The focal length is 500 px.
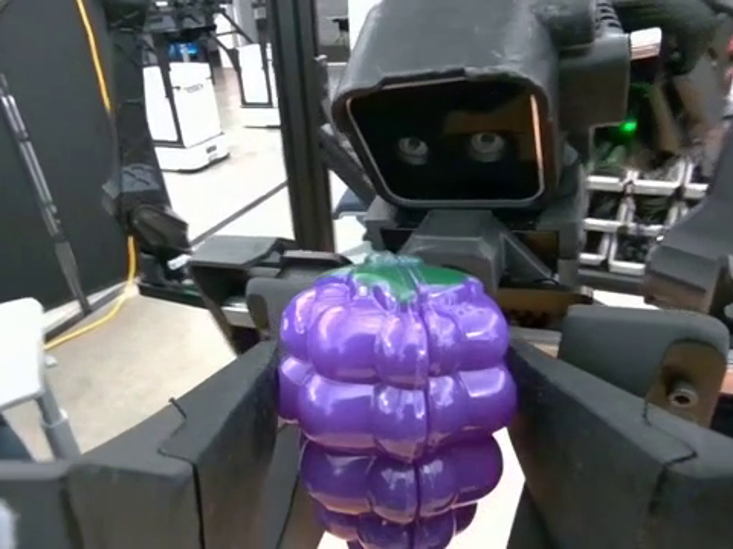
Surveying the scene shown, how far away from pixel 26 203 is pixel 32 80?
49.2cm

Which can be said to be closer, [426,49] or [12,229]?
[426,49]

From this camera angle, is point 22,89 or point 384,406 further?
point 22,89

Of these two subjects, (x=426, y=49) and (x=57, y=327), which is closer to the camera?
(x=426, y=49)

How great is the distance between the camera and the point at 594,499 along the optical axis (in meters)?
0.072

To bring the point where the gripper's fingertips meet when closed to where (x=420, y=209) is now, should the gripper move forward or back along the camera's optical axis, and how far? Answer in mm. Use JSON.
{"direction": "forward", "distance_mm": 29}

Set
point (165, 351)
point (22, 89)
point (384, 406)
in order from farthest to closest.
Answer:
point (22, 89), point (165, 351), point (384, 406)

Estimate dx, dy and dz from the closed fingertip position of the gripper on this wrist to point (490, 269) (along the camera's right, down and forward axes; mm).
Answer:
(25, -21, 12)

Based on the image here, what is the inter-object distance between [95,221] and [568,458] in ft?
8.301

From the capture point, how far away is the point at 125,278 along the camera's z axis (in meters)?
1.933

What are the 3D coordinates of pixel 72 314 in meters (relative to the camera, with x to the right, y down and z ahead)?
(-1.074, 0.148, 1.736)

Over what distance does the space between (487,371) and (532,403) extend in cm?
1.4

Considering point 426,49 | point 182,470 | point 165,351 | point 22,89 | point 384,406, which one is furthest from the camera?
point 22,89

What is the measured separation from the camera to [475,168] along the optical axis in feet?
0.404

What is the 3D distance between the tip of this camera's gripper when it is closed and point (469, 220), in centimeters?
4.5

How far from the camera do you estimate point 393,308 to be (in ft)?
0.274

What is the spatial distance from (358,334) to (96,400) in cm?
159.2

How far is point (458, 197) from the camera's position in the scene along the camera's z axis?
13.2 cm

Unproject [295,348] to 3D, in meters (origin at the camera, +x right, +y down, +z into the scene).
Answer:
(-0.013, 0.013, 0.088)

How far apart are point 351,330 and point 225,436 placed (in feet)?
0.085

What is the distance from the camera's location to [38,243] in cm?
203.8

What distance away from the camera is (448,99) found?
110 millimetres

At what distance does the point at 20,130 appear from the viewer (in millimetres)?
1859

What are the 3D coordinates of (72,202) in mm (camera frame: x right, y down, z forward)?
(-1315, -324, 2129)

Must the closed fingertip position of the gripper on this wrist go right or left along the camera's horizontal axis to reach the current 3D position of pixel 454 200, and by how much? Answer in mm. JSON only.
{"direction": "right", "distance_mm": 18}

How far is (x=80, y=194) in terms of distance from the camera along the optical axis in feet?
7.035

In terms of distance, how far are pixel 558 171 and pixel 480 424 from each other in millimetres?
68
